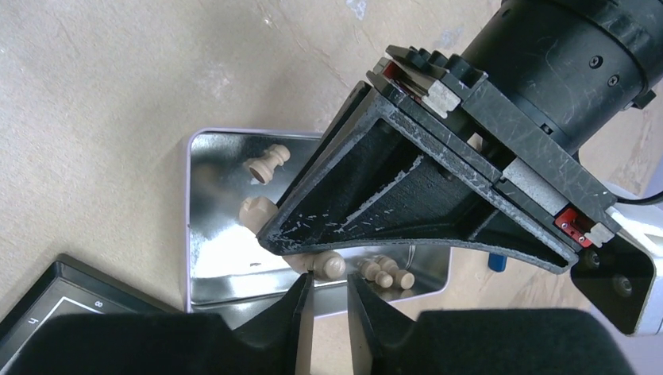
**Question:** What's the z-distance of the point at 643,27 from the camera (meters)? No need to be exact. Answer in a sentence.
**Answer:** The point at 643,27 has a depth from the camera of 0.10 meters.

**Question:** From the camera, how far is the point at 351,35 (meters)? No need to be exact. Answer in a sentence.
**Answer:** In camera coordinates, the point at 351,35 has a depth of 0.26 meters.

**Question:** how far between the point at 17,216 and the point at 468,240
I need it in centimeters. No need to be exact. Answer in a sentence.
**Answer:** The straight-line distance between the point at 17,216 and the point at 468,240 is 22 centimeters.

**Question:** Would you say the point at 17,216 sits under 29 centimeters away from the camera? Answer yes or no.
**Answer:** Yes

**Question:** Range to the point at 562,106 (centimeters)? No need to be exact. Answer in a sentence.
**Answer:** The point at 562,106 lies at roughly 11 centimeters from the camera.

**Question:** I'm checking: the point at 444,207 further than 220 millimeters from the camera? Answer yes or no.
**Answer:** No

